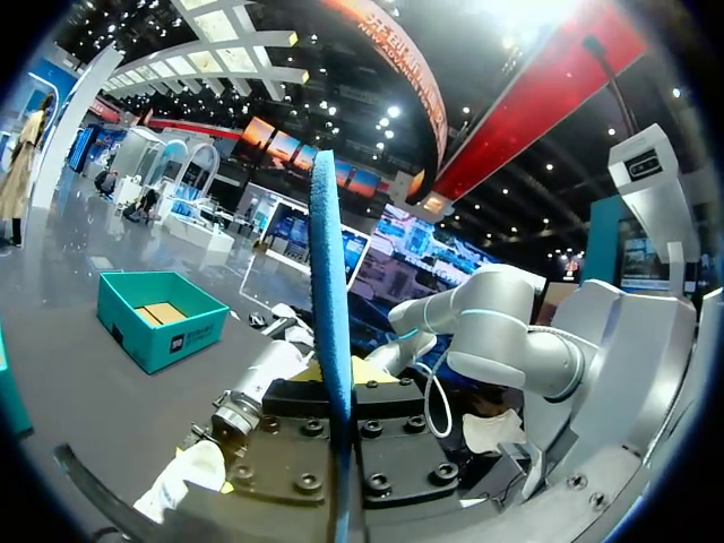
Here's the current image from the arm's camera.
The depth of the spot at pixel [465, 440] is 131.9 cm.
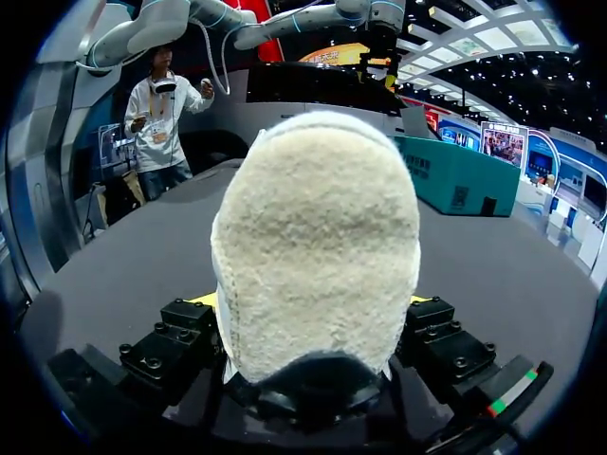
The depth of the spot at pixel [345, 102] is 223.6 cm.
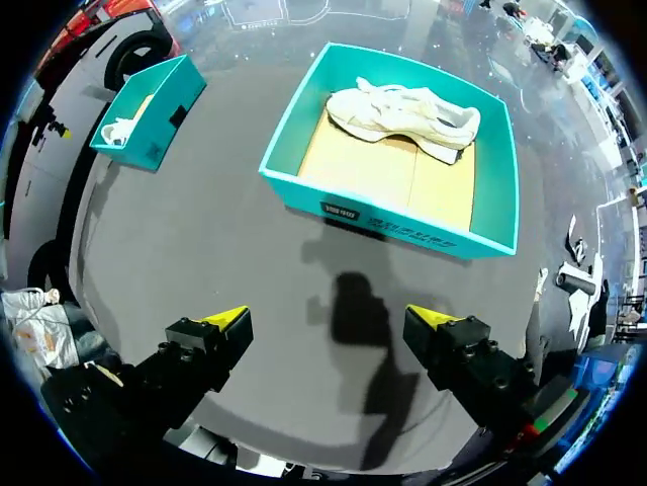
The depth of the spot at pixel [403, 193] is 36.8 cm.
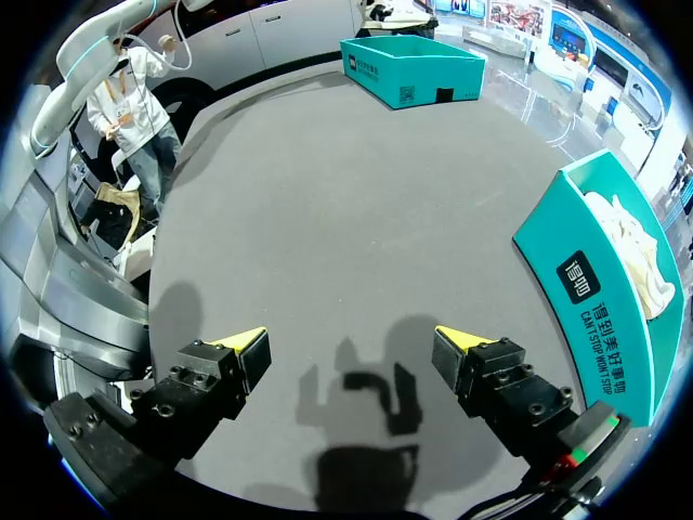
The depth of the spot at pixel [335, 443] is 18.7 cm.
